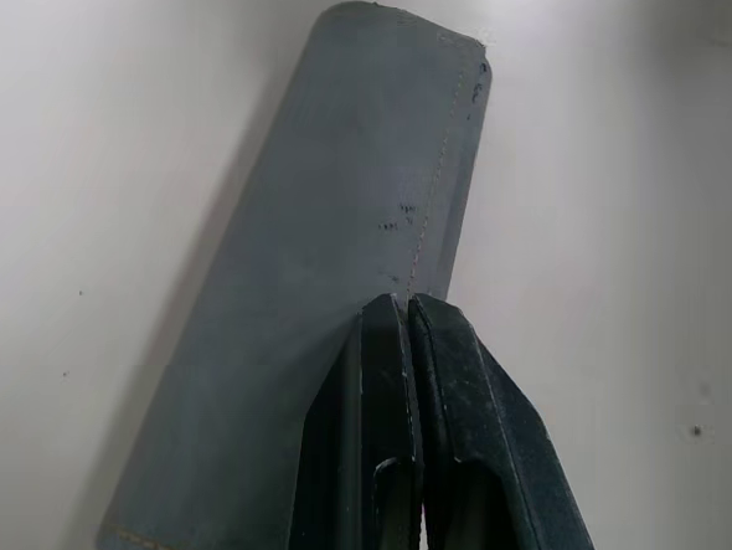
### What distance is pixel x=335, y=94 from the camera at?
Around 12.0 centimeters.

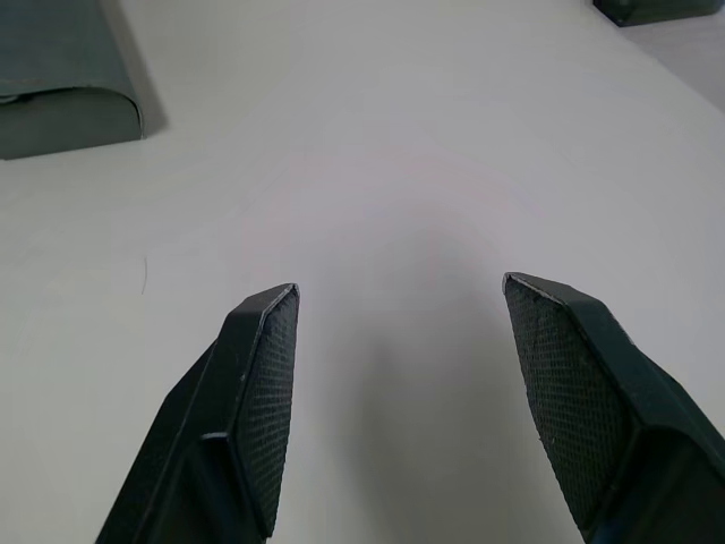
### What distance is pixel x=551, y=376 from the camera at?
Around 7.8 centimeters.

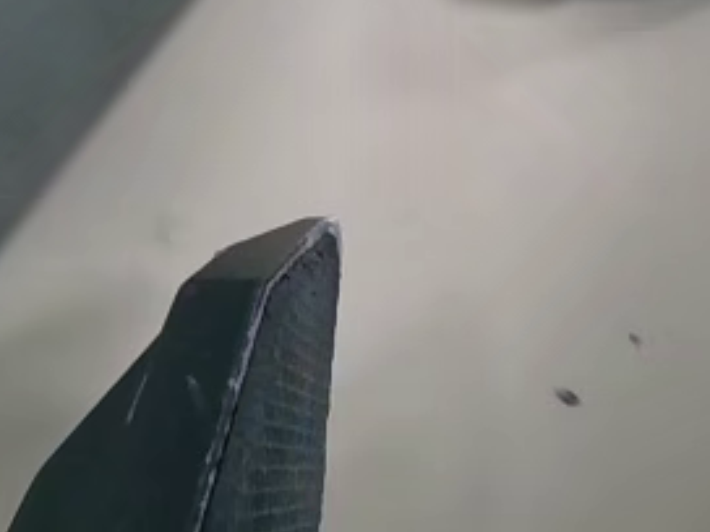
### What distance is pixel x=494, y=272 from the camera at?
Around 15.3 centimeters.

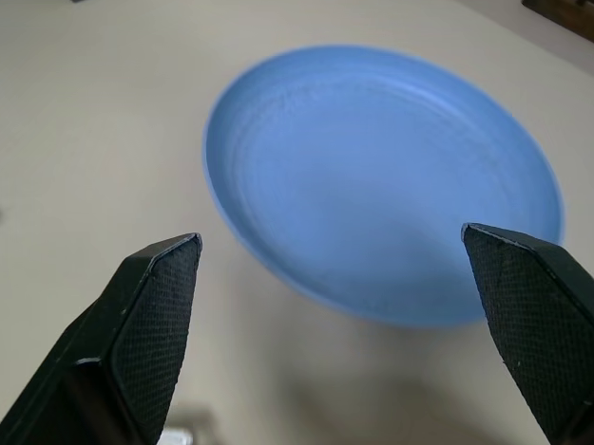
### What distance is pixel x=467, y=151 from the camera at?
Around 23.9 centimeters.

